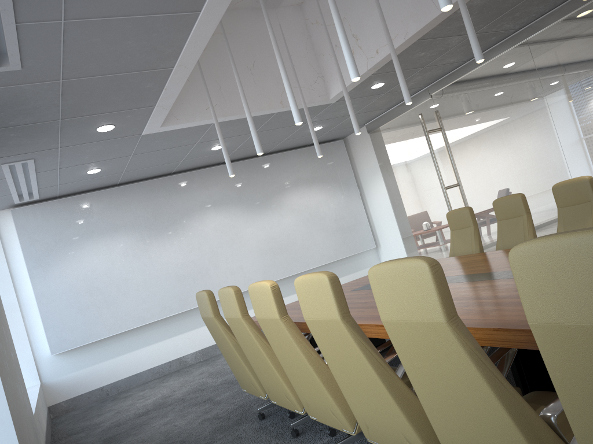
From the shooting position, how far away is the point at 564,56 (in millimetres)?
6656

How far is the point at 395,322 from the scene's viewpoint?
2.22m

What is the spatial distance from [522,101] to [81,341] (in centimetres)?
779

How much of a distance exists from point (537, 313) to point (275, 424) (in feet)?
12.5

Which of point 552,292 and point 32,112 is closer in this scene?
point 552,292

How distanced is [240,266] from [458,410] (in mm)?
7852

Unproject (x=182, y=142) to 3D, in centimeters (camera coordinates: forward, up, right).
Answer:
(765, 119, -170)

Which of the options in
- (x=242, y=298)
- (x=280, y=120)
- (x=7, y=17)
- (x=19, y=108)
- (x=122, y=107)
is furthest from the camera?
(x=280, y=120)

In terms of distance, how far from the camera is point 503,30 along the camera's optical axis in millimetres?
6886

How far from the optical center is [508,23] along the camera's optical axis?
6617 mm

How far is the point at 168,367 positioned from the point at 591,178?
7.29 metres

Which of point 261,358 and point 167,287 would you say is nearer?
point 261,358

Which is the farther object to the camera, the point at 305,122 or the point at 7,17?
the point at 305,122

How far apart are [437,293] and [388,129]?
846 centimetres

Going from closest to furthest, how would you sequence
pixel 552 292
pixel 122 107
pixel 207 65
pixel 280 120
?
pixel 552 292 < pixel 122 107 < pixel 207 65 < pixel 280 120

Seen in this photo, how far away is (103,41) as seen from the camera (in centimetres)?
396

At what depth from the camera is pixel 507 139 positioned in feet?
25.3

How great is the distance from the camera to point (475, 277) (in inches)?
165

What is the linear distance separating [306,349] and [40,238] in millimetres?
6657

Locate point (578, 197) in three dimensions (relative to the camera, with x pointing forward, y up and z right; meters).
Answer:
(5.06, 0.24, 2.78)

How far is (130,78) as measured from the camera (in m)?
4.79

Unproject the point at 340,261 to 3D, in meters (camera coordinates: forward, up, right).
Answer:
(11.01, -0.85, 0.94)

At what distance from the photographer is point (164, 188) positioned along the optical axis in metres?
9.45
